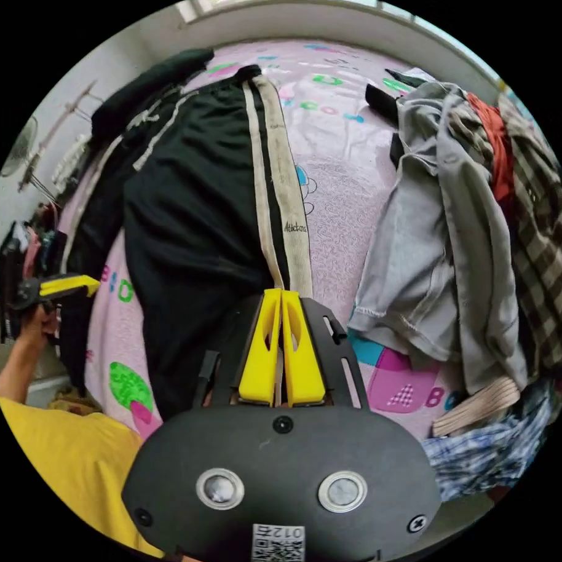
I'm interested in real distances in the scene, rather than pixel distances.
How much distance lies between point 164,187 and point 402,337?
478 millimetres

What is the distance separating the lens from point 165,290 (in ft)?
0.781

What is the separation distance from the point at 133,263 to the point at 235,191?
0.738 ft

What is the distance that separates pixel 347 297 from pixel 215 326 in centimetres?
19.1

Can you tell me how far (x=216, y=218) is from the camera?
0.804ft

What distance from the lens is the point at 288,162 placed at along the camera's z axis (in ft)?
0.791

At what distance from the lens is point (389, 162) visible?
0.243m

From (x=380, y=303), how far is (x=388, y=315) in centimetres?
4.7

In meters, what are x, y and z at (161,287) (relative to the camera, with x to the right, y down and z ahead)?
(-0.193, 0.008, 0.239)

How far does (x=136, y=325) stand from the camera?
9.66 inches

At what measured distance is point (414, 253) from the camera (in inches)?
6.84

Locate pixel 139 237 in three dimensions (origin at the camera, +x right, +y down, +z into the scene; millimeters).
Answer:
(-261, -84, 249)

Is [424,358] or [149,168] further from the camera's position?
[149,168]

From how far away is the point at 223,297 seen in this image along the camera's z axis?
233 millimetres

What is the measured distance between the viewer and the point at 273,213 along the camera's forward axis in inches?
9.26

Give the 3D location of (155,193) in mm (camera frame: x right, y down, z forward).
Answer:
(-241, -173, 258)

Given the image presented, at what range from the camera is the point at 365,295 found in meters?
0.190

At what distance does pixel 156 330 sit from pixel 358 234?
35.0 centimetres

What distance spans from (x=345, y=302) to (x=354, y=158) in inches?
10.03
